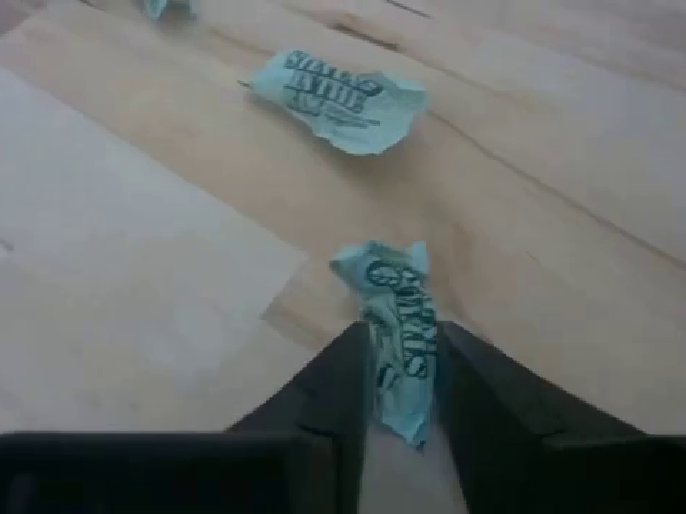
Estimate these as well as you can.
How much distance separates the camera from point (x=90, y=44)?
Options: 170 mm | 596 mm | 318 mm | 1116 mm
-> 170 mm
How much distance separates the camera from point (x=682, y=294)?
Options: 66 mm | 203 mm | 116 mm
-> 116 mm
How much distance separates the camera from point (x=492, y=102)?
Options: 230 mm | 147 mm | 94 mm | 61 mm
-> 147 mm
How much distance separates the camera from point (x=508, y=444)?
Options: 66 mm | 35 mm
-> 66 mm
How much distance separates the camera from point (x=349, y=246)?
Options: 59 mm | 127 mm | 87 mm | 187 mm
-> 127 mm
